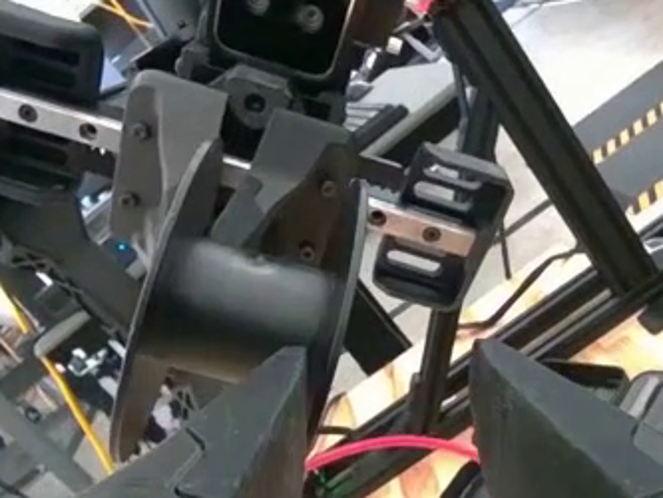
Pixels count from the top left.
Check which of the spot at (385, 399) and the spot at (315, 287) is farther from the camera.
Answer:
The spot at (385, 399) sits farther back.
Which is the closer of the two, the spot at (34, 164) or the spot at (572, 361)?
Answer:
The closer one is the spot at (34, 164).
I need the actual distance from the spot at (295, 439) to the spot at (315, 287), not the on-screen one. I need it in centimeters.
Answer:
About 4.8 cm, straight-line.
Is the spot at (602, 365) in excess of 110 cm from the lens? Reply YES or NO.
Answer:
NO.
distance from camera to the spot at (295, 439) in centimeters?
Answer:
About 8.3 cm.
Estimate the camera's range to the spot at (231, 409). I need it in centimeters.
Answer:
Looks like 7.6 cm.
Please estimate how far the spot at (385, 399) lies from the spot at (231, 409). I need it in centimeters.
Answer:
My estimate is 62.7 cm.
